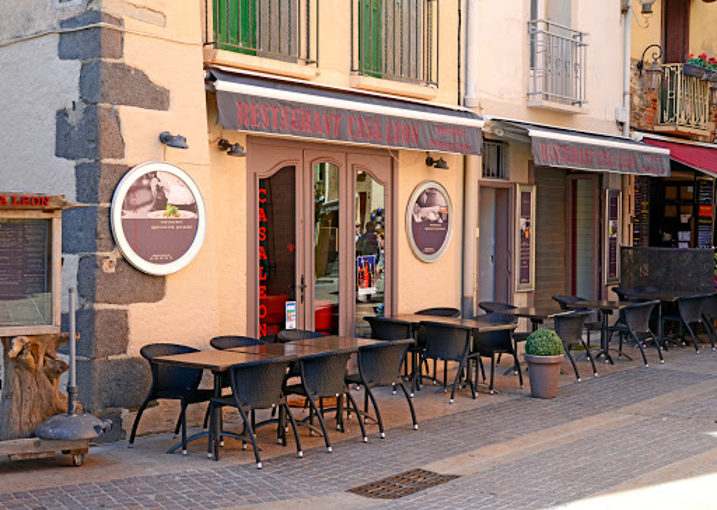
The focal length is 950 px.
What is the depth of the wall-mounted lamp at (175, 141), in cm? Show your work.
Endpoints: (158, 137), (188, 145)
Real size ~ 27.6 cm
Size in the image = sqrt((188 - 158)**2 + (145 - 137)**2) = 31 px
Depth = focal length * real size / size in the image = 950 * 27.6 / 31 = 845.8 cm
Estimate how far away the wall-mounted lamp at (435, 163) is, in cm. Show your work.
Endpoints: (425, 160), (447, 164)
Real size ~ 29.3 cm
Size in the image = sqrt((447 - 425)**2 + (164 - 160)**2) = 22 px
Depth = focal length * real size / size in the image = 950 * 29.3 / 22 = 1265.2 cm
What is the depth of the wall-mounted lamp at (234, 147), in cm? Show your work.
Endpoints: (217, 144), (246, 153)
Real size ~ 30.2 cm
Size in the image = sqrt((246 - 217)**2 + (153 - 144)**2) = 30 px
Depth = focal length * real size / size in the image = 950 * 30.2 / 30 = 956.3 cm
